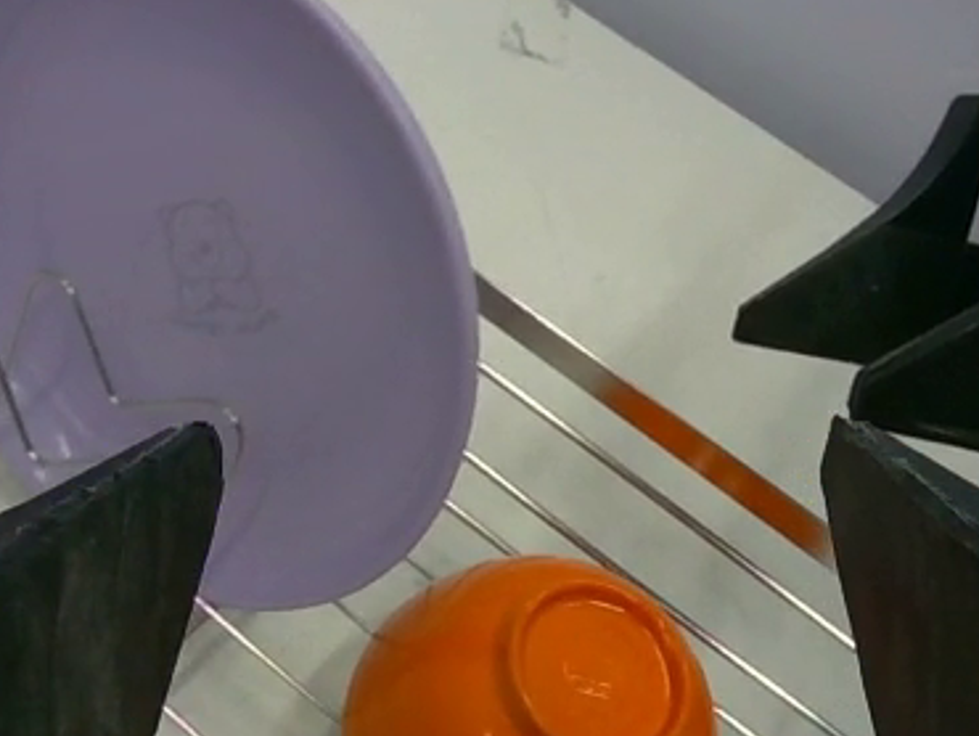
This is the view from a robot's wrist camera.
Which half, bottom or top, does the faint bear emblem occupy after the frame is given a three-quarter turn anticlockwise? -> top
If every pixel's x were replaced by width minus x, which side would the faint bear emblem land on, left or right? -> right
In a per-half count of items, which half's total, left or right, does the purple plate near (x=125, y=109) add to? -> left
